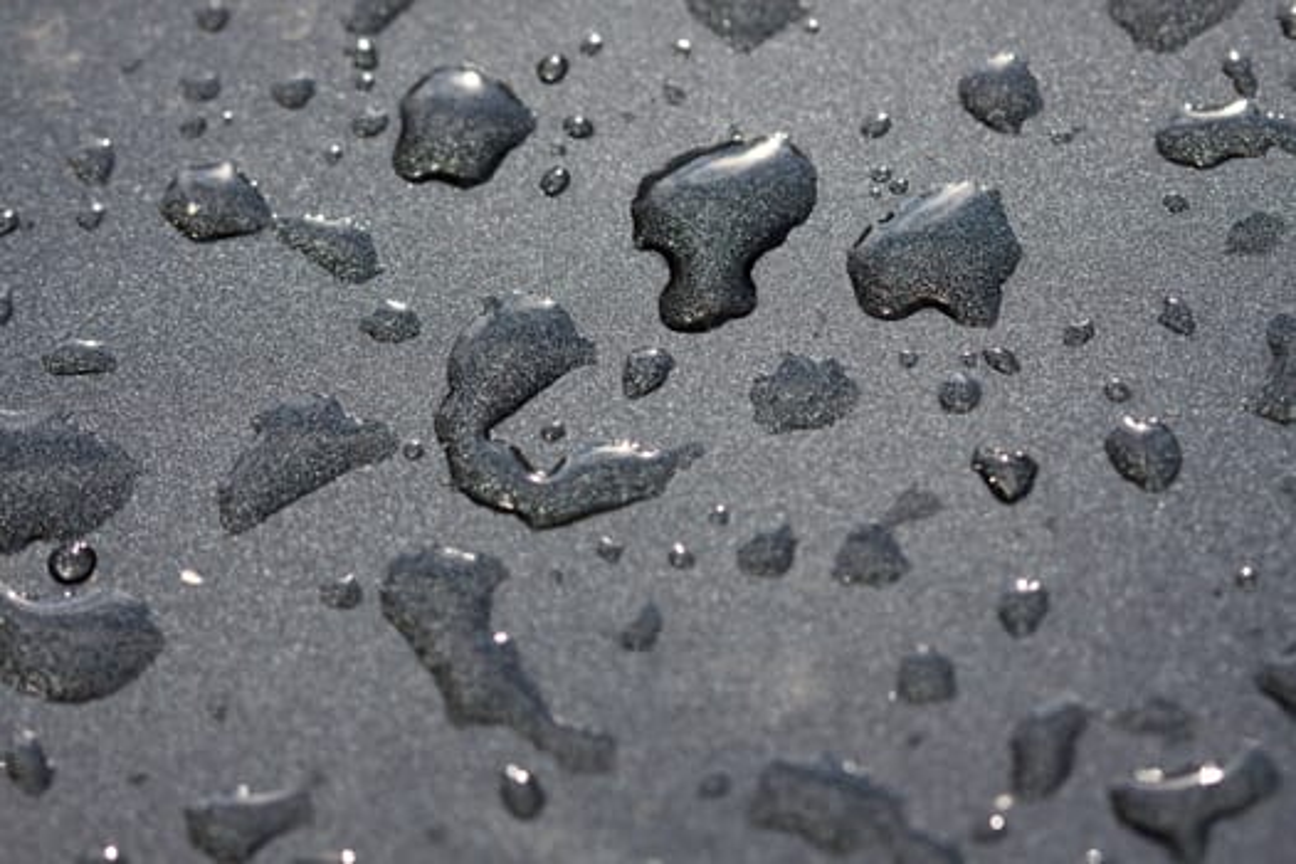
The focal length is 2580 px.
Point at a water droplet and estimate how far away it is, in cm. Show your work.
Position in the image: (507, 386)
Edges: (465, 329), (608, 509)
Span in pixels = sqrt((608 - 465)**2 + (509 - 329)**2) = 230 px
True span ~ 1.2 cm
Distance = focal length * true span / span in pixels = 2580 * 1.2 / 230 = 13.5 cm
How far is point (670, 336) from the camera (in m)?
0.14
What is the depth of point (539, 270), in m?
0.14
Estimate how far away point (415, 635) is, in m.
0.13
